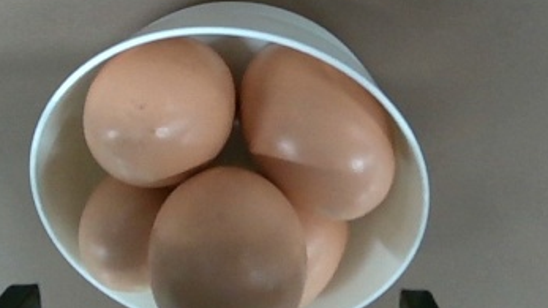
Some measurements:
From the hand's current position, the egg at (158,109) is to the left.
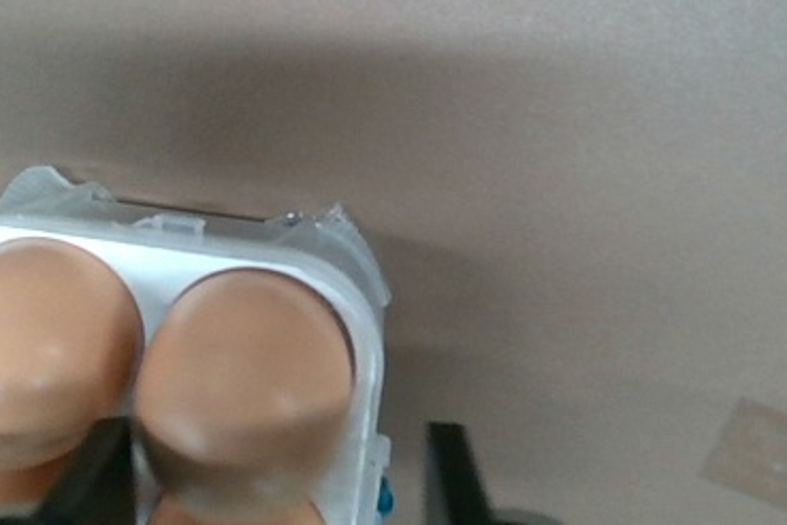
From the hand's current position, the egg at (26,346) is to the left.
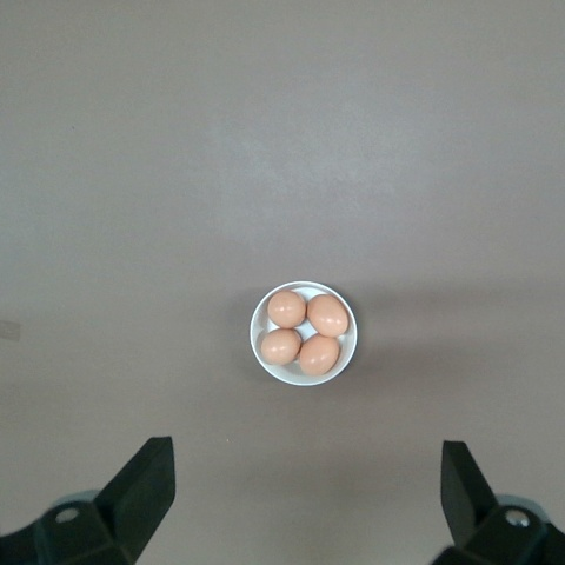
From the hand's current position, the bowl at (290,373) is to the left.
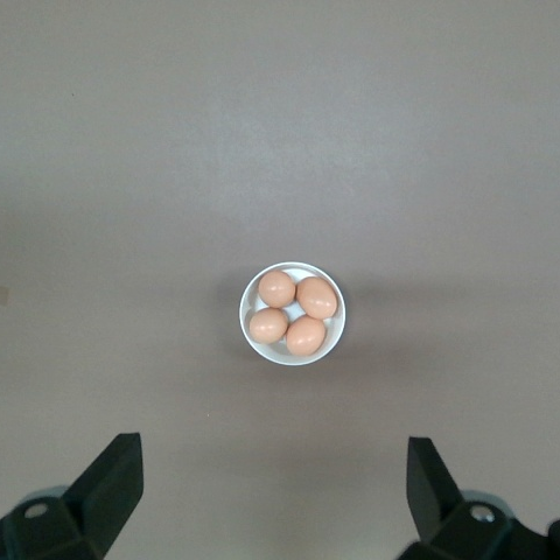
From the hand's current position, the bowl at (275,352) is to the left.
